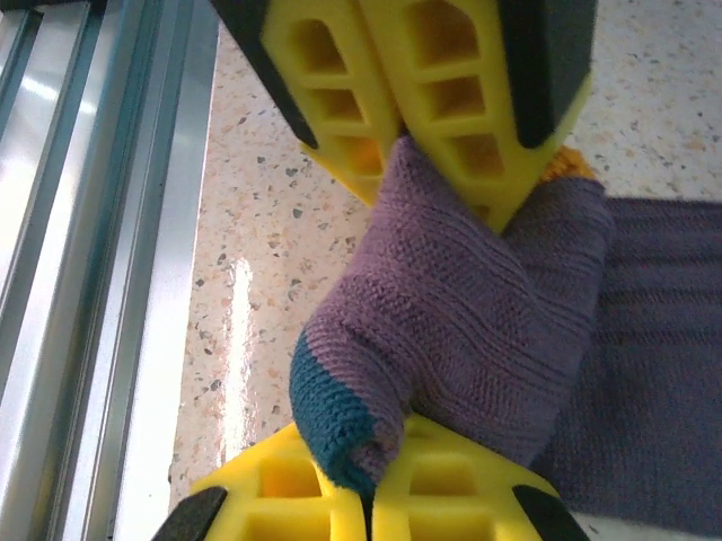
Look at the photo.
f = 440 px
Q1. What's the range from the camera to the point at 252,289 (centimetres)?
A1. Approx. 13.5 centimetres

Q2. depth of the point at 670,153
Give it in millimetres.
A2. Approx. 138 millimetres

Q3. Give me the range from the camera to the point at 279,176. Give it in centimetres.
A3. Approx. 15.1 centimetres

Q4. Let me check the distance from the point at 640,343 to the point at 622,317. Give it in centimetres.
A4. Approx. 0.8 centimetres

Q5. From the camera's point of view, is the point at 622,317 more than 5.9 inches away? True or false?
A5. False

